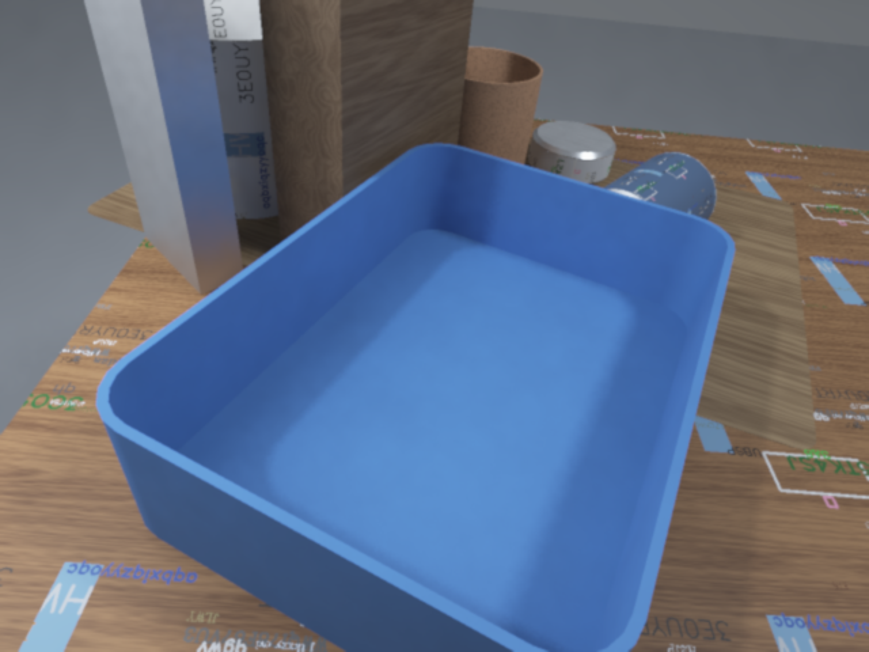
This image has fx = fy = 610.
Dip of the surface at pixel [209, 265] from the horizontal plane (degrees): 90 degrees
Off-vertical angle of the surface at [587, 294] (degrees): 90 degrees
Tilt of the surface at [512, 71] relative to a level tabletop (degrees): 90 degrees
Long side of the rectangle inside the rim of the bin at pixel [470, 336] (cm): 32 cm
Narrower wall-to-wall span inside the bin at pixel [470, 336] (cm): 23 cm
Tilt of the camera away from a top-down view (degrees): 50 degrees
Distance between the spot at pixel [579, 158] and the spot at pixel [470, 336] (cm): 27 cm
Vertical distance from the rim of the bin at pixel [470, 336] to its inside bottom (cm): 8 cm
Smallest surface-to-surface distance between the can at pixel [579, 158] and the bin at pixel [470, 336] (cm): 14 cm
